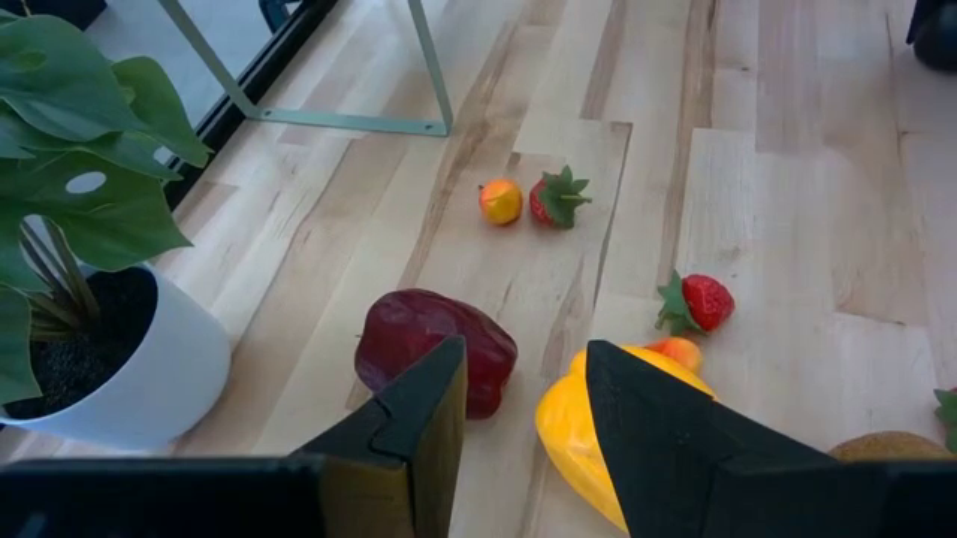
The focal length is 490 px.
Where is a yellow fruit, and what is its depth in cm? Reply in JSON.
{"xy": [500, 199], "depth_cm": 32.6}
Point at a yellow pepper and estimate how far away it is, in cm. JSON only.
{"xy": [562, 416], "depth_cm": 20.8}
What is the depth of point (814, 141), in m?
0.337
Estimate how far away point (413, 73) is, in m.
0.458
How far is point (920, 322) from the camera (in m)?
0.259
